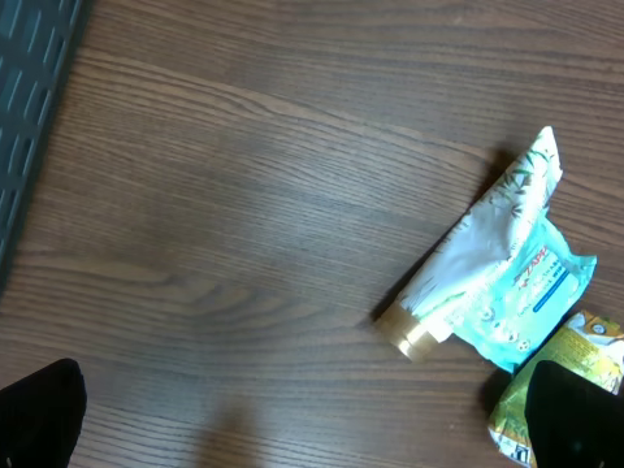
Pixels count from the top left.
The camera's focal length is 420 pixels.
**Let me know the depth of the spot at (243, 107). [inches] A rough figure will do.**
14 inches.

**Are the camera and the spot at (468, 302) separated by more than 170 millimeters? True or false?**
True.

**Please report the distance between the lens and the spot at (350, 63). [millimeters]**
356 millimeters.

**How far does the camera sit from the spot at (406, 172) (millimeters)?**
366 millimeters.

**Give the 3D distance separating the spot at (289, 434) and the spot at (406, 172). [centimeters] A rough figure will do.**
25 centimeters.

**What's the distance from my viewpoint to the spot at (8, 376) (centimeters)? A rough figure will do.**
33 centimeters.

